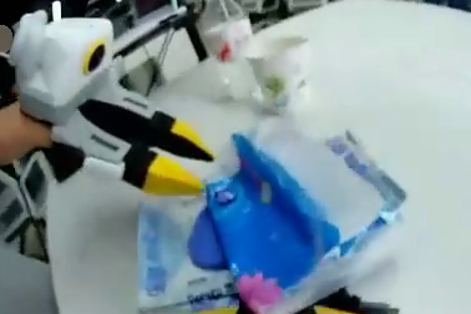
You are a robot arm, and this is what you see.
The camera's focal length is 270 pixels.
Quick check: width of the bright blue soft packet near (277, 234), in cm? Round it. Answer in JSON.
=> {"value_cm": 6}
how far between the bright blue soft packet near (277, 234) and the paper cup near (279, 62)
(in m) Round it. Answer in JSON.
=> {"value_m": 0.19}
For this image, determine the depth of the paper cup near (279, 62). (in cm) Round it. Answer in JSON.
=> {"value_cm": 25}
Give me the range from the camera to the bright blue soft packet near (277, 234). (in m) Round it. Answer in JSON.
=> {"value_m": 0.16}
